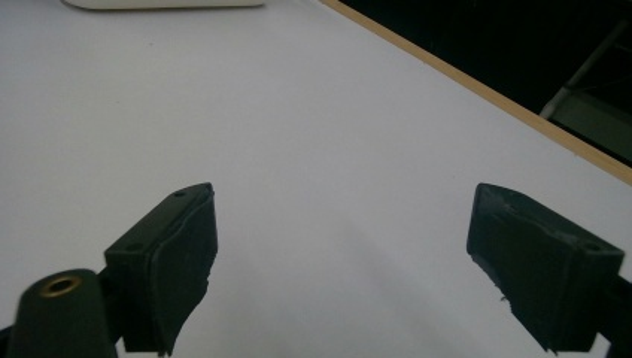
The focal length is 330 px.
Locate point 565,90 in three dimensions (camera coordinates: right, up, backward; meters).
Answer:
(1.049, 0.371, -1.347)

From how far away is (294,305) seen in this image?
159 millimetres

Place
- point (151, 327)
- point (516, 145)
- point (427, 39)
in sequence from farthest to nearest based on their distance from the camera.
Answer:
point (427, 39) > point (516, 145) > point (151, 327)

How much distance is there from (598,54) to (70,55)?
164.5 cm

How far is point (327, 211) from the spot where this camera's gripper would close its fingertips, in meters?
0.094

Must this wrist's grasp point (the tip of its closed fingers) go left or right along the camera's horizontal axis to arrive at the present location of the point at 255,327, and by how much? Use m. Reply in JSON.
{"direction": "left", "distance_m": 0.036}

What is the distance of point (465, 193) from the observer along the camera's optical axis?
24.9 centimetres

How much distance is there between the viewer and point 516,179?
277mm

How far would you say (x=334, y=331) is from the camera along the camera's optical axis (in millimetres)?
154

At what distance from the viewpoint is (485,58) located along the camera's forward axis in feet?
4.735

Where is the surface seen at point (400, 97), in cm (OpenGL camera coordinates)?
(8.8, 8.4, -33.6)

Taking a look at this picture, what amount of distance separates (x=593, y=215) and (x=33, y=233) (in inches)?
14.95

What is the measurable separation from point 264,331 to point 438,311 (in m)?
0.093

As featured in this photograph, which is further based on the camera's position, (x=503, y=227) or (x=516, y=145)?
(x=516, y=145)

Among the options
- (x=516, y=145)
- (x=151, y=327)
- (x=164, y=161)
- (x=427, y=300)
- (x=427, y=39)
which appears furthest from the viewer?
(x=427, y=39)

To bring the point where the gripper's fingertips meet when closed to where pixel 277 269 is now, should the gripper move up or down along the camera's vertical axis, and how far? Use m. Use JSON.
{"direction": "down", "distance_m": 0.041}

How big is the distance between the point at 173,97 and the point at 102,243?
5.29 inches

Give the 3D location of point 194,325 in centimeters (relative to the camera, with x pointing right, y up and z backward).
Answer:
(-5.3, -6.5, -14.2)

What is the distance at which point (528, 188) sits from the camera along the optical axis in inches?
10.68

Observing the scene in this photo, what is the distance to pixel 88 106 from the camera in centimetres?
22.5

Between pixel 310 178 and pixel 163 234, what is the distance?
158 millimetres

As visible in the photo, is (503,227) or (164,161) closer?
(503,227)

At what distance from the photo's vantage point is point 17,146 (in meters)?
0.188

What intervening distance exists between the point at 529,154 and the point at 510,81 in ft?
4.569

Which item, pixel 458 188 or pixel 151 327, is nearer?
pixel 151 327

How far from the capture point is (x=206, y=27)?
0.353 metres

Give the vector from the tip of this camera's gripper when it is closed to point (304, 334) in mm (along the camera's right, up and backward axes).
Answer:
(-14, -66, -37)
